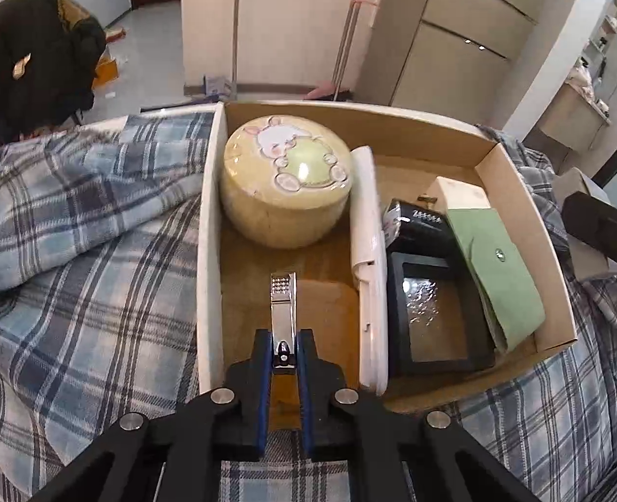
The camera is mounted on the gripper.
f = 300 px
Prompt: Which object, point (126, 136) or point (462, 385), has more distance to the camera?
Response: Point (126, 136).

Prompt: Which object, point (394, 401) or point (462, 309), has more distance to the camera?
Response: Point (462, 309).

Prompt: Point (126, 136) is how far from point (100, 385)?
Response: ~0.181 m.

Prompt: Distance of point (462, 309) relative to point (245, 291)?
Response: ~0.135 m.

